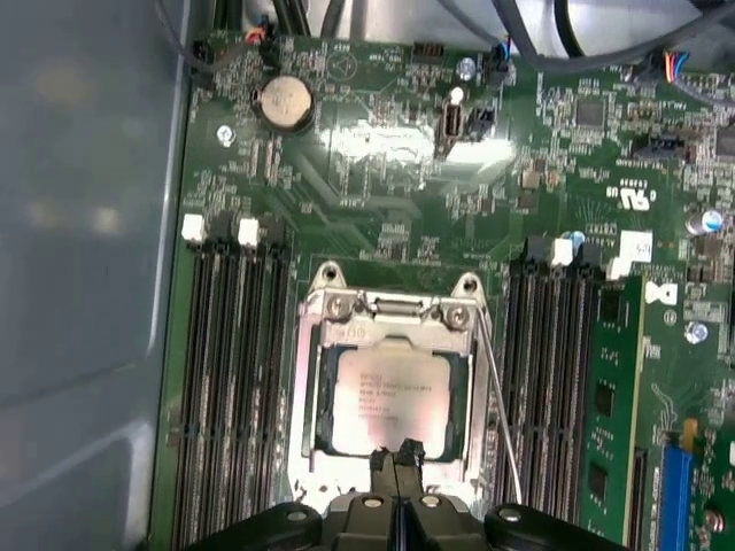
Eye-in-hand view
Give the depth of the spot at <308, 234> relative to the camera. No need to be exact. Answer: The spot at <308, 234> has a depth from the camera of 7 inches.
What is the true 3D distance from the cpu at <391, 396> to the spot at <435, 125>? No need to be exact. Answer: A string stretched from the cpu at <391, 396> to the spot at <435, 125> would measure 4 inches.
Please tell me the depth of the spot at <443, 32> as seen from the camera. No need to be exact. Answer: The estimated depth of the spot at <443, 32> from the camera is 8 inches.
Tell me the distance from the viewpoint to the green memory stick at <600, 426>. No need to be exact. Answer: From the lens, the green memory stick at <600, 426> is about 7 inches away.
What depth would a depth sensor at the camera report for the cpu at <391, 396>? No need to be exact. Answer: Seen from the camera, the cpu at <391, 396> lies at a depth of 7 inches.
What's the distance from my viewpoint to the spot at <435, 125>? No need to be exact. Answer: From the lens, the spot at <435, 125> is about 7 inches away.
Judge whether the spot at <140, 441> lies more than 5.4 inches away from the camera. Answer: yes
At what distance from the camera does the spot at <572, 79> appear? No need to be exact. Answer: The depth of the spot at <572, 79> is 7 inches.
